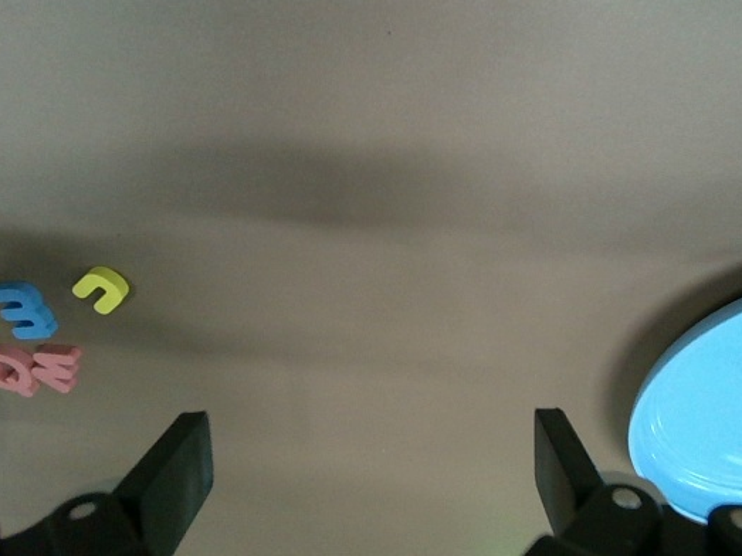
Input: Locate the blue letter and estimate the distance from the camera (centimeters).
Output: 24,308, 30.7 cm
